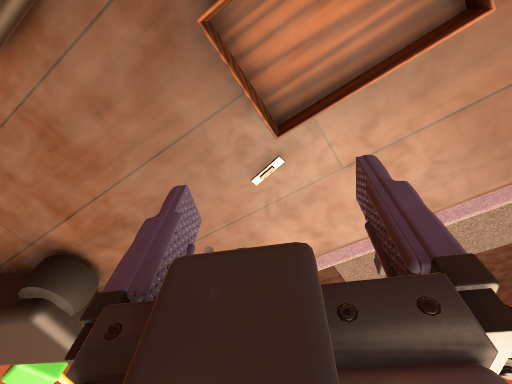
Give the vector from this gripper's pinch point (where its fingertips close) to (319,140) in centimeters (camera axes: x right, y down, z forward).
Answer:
(5.4, -5.1, 11.2)

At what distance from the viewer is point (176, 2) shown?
0.715ft

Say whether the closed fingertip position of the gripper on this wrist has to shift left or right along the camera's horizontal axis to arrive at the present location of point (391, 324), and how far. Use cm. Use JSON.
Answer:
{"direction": "right", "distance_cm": 2.0}

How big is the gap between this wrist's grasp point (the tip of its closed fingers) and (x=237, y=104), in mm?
133

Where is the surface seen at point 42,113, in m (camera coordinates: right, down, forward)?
(-0.225, -0.083, 0.283)

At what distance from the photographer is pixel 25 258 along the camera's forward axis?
1.385 feet

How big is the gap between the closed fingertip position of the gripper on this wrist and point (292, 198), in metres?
0.16

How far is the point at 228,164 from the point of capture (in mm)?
295

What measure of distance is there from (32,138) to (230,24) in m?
0.26

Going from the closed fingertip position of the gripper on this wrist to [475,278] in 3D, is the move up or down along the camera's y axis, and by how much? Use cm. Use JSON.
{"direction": "down", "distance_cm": 2.4}

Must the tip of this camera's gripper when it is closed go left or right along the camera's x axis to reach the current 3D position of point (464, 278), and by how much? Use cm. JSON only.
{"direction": "right", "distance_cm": 4.7}

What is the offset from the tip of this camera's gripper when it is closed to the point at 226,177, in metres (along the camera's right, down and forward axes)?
(-0.043, -0.016, 0.147)

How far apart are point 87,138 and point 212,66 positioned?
164 mm

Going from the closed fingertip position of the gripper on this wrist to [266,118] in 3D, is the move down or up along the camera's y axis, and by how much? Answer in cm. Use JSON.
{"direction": "up", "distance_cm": 6.3}

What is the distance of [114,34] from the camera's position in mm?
235

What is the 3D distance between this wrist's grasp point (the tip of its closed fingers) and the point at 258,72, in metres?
0.13

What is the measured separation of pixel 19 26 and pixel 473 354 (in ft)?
1.18

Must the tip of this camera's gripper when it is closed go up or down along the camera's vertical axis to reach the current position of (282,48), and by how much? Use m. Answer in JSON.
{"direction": "up", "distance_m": 0.119}

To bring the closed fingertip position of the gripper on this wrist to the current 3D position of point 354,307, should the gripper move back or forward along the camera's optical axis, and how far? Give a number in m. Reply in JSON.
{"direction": "back", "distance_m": 0.094}

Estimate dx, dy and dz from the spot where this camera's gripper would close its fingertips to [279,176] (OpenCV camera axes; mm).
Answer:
(17, -17, 139)
